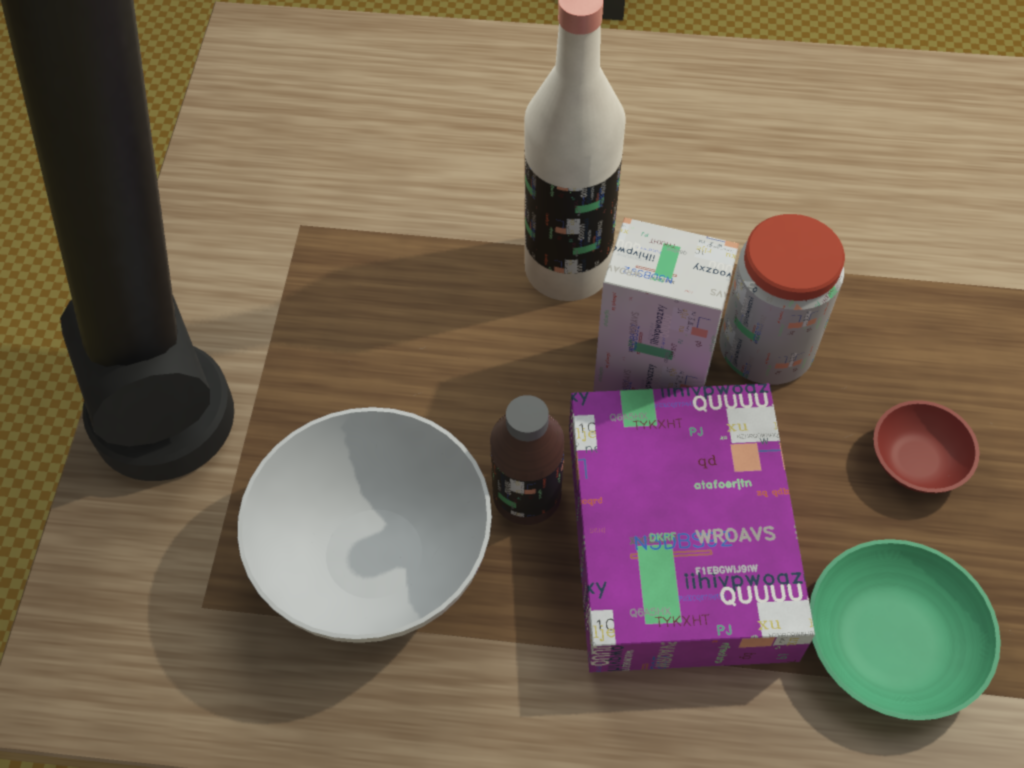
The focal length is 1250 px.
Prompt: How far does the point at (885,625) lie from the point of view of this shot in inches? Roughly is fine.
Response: It's about 37 in away.

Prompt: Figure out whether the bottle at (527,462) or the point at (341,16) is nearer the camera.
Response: The bottle at (527,462), it seems.

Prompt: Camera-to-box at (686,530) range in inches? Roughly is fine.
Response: The depth is 36 in.

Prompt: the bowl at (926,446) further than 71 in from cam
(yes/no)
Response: No.

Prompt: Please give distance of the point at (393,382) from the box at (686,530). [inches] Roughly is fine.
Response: About 11 in apart.

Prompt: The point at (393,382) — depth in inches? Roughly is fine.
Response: 41 in from the camera.

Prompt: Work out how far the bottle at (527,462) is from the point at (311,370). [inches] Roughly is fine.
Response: Roughly 10 in in a straight line.

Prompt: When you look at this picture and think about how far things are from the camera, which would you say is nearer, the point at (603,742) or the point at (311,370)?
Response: That's the point at (603,742).

